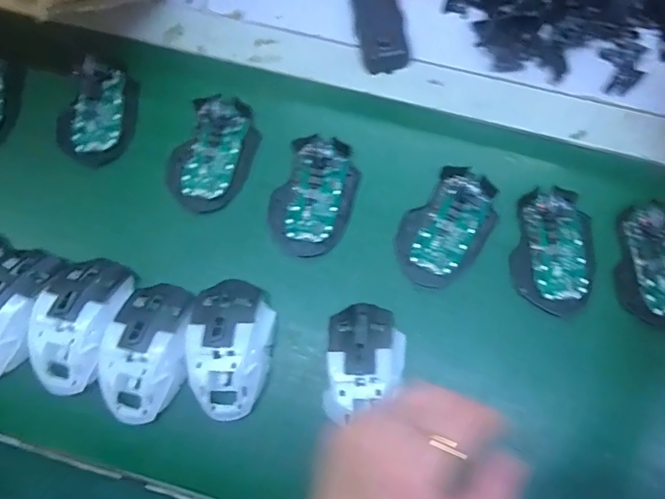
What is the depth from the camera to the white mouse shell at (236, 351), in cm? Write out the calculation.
Edge pixels: (237, 279), (217, 421)
Actual size across the view ≈ 12.3 cm
Apparent size = √((237 − 217)² + (421 − 279)²) = 143 px
Focal length ≈ 460 px
Depth = focal length × actual size ÷ apparent size = 460 × 12.3 ÷ 143 = 39.6 cm
